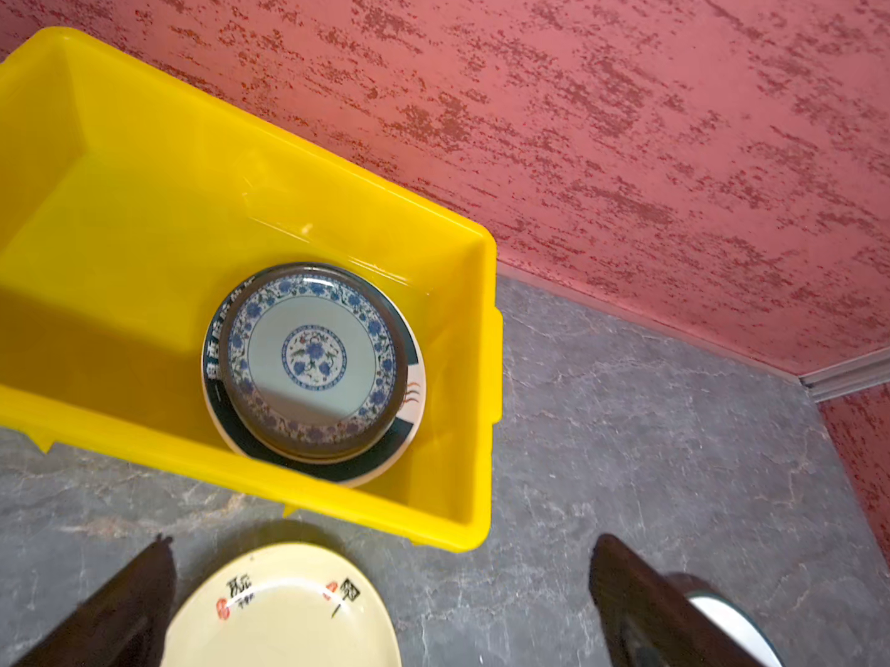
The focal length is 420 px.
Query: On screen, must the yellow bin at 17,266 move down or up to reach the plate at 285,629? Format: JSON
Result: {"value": "down"}
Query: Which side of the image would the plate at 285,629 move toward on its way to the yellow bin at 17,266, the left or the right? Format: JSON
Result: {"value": "left"}
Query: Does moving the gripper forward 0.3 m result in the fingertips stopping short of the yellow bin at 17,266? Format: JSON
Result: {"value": false}
